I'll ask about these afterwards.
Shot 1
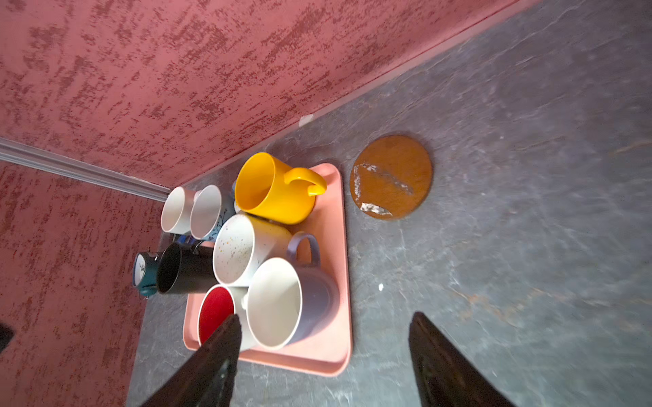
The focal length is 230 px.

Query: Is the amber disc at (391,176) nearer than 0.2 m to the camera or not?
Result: no
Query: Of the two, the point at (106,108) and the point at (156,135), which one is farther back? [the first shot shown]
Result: point at (156,135)
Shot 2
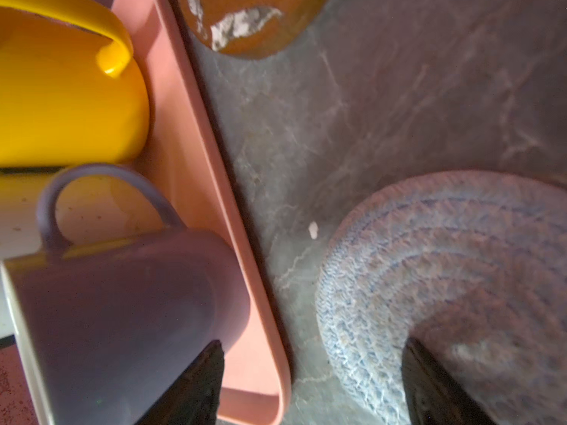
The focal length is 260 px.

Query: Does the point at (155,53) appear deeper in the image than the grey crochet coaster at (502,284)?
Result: yes
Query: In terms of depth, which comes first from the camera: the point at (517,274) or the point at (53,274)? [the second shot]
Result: point at (517,274)
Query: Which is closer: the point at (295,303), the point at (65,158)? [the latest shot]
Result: point at (295,303)
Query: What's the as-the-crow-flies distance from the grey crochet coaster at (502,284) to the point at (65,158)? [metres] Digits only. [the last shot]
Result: 0.230
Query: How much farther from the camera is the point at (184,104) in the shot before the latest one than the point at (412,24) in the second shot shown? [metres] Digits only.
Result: 0.346
